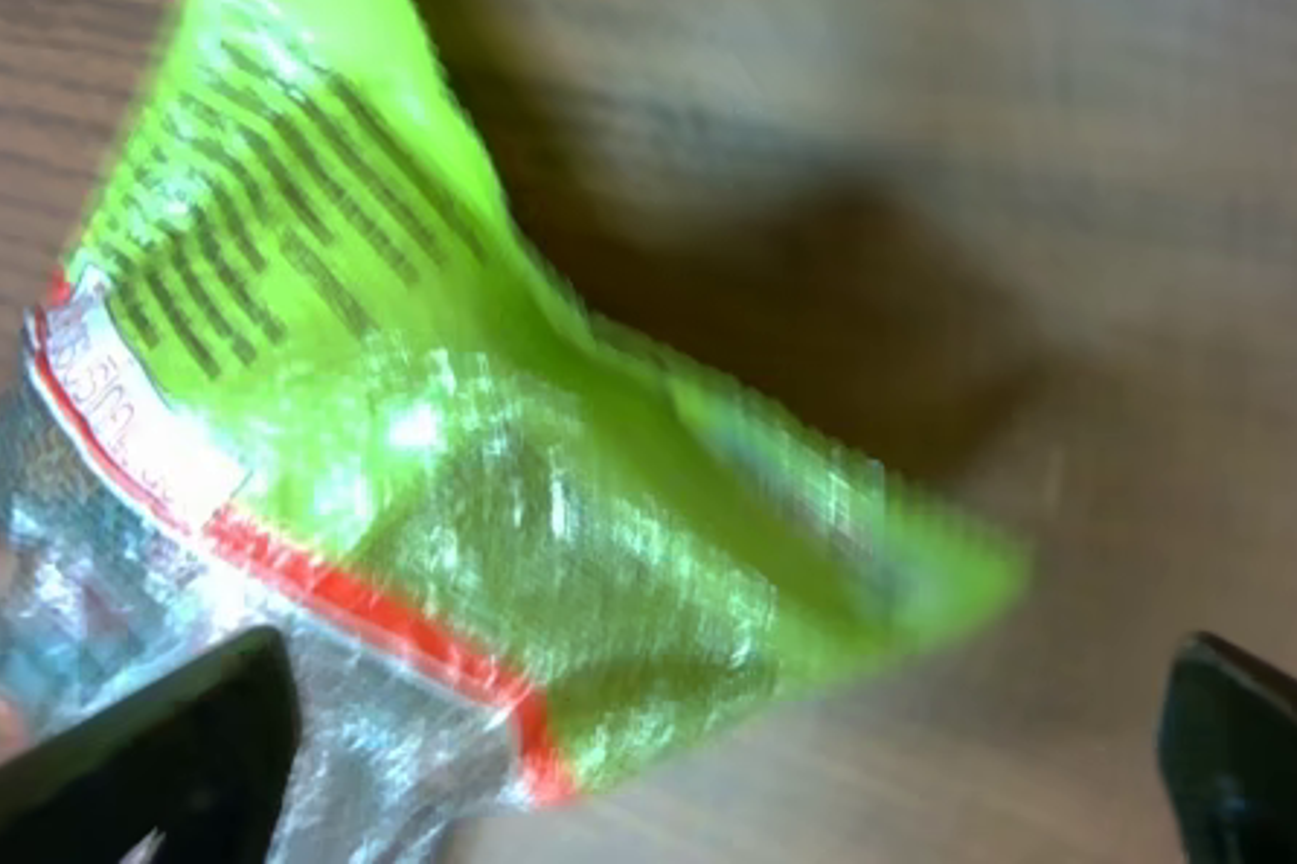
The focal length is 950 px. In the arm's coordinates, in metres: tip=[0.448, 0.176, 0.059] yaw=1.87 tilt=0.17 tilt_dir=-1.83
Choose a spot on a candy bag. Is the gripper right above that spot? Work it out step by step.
Candy bag: at (330, 440)
Spot straight below the gripper: (750, 561)
Error right in the image ≈ -0.055 m
Error up in the image ≈ 0.011 m
Image right, in the arm's axes = (cos(yaw), sin(yaw)) = (cos(1.87), sin(1.87)) = (-0.295, 0.956)
Image up, in the arm's axes = (-sin(yaw), cos(yaw)) = (-0.956, -0.295)
Move = error right × image right + error up × image up = -0.055 × (-0.295, 0.956) + 0.011 × (-0.956, -0.295) = (0.006, -0.056) m
Goal = tip + move = (0.448, 0.176) + (0.006, -0.056) = (0.454, 0.120) m
Length of the move = √(0.006² + (-0.056)²) = 0.056 m
Lined up (within 0.02 m)? 0.056 ≥ 0.02, so no
